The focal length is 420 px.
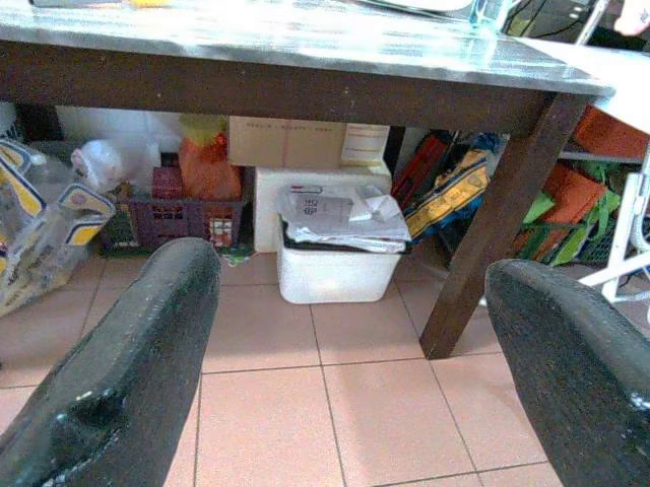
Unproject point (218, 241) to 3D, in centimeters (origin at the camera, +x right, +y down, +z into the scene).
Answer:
(-31.2, -0.2, 119.7)

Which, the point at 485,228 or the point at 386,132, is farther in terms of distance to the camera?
the point at 386,132

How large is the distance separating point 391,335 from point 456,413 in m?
0.237

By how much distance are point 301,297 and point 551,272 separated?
3.327ft

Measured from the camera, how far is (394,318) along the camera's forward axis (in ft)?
3.619

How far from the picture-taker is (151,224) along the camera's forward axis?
1.107m

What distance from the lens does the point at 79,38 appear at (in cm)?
41.2

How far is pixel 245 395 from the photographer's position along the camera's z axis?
0.885 m

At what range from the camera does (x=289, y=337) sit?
39.88 inches

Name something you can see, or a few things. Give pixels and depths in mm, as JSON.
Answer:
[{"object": "table", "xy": [306, 91], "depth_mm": 510}]

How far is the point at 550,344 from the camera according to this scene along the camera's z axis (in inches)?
3.03

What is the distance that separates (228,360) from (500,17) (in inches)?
35.20

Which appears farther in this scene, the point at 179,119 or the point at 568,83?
the point at 179,119

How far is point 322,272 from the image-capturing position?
3.353 feet

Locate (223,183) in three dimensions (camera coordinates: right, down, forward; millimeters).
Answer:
(-272, -157, 1095)

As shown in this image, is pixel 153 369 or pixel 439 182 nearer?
pixel 153 369

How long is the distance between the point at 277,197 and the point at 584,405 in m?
0.996

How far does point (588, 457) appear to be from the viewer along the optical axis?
0.223ft
